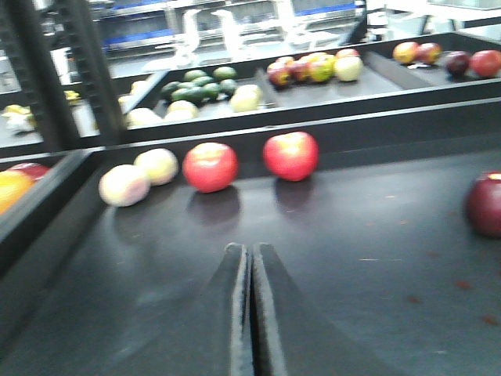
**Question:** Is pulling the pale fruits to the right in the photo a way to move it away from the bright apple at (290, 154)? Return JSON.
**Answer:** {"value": "no"}

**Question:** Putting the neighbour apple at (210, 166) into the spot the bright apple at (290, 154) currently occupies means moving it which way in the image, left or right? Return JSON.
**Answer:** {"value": "right"}

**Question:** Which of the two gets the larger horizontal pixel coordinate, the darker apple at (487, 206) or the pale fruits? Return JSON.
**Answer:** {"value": "the darker apple"}

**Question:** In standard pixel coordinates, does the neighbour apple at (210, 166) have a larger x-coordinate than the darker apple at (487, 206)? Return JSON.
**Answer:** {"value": "no"}

